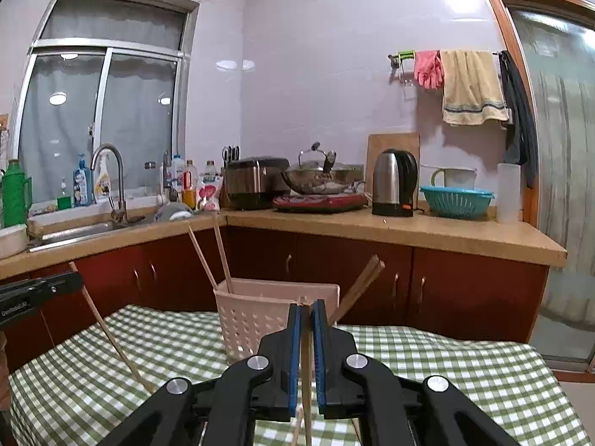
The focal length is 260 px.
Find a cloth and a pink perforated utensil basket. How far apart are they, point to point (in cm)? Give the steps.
Cloth: at (187, 346), depth: about 46.1 cm
Pink perforated utensil basket: at (255, 311), depth: about 36.1 cm
Offset across the image: about 19.9 cm
Depth offset = 46.1 - 36.1 = 10.0 cm
Straight-line distance = sqrt(offset across the image^2 + depth offset^2) = sqrt(19.9^2 + 10.0^2) = 22.3 cm
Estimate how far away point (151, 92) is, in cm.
127.6
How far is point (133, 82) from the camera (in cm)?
115.0
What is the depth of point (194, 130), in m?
1.40
